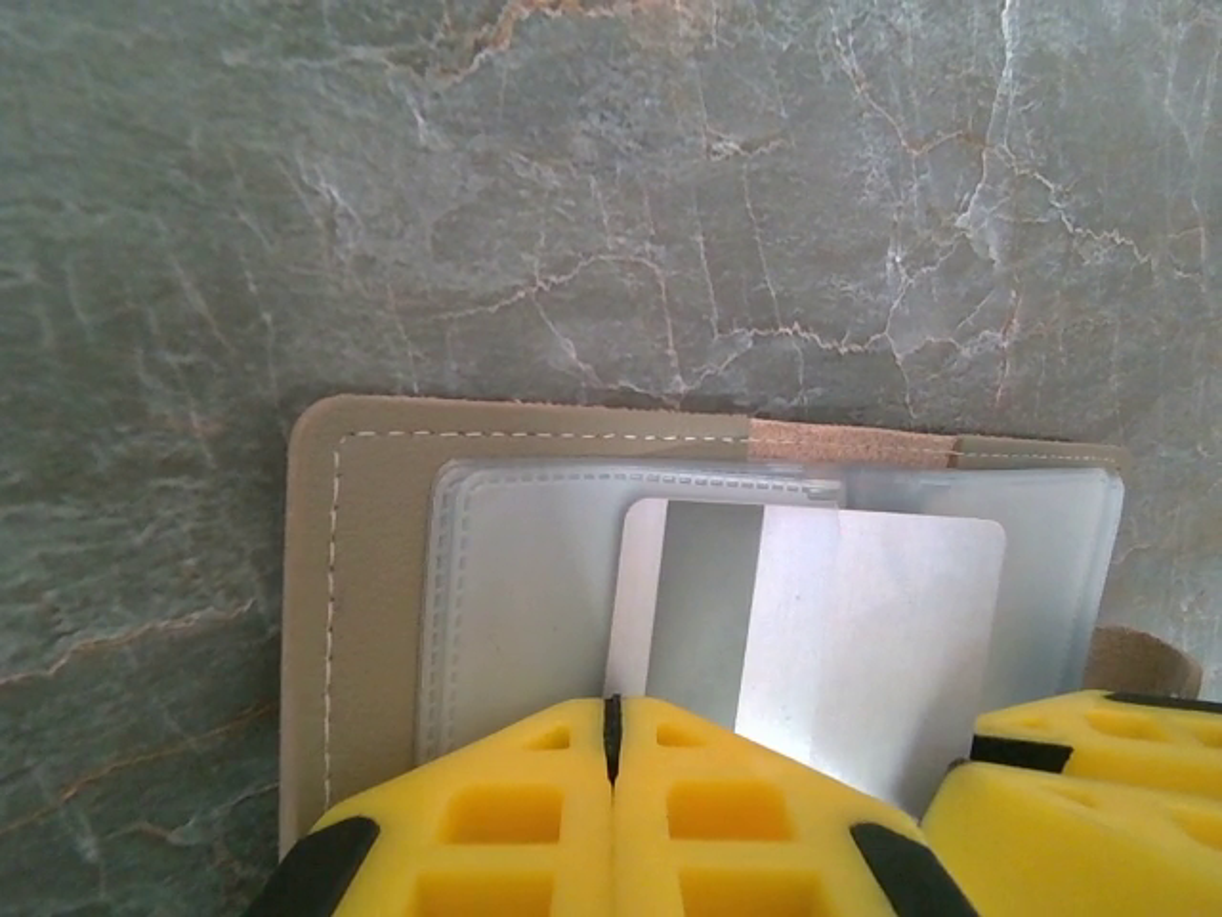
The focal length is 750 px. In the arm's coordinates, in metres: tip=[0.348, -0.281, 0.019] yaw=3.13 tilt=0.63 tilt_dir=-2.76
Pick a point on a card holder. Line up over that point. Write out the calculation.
Card holder: at (365, 575)
Spot straight below the gripper: (582, 713)
Offset right in the picture ≈ -0.026 m
Offset up in the picture ≈ 0.026 m
Picture right, in the arm's axes = (cos(yaw), sin(yaw)) = (cos(3.13), sin(3.13)) = (-1.000, 0.012)
Picture up, in the arm's axes = (-sin(yaw), cos(yaw)) = (-0.012, -1.000)
Move = offset right × picture right + offset up × picture up = -0.026 × (-1.000, 0.012) + 0.026 × (-0.012, -1.000) = (0.026, -0.026) m
Goal = tip + move = (0.348, -0.281) + (0.026, -0.026) = (0.374, -0.307) m
Length of the move = √(0.026² + (-0.026)²) = 0.037 m
Lined up before moving (within 0.02 m)? 0.037 ≥ 0.02, so no
